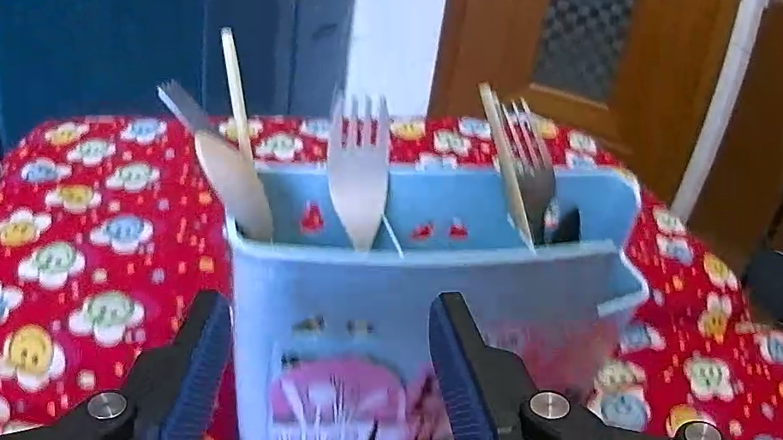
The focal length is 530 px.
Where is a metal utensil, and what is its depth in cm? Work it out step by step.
Position in the image: (357, 146)
Edges: (327, 172), (387, 174)
Apparent size = sqrt((387 - 327)^2 + (174 - 172)^2) = 60 px
Physical size ≈ 2.5 cm
Distance = focal length * physical size / apparent size = 530 * 2.5 / 60 = 22.1 cm
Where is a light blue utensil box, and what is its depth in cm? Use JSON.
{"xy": [329, 324], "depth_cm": 17.6}
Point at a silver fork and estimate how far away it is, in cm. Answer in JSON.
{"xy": [534, 165], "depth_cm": 23.3}
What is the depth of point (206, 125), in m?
0.185
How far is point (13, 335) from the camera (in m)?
0.235
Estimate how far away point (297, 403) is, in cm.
19.0
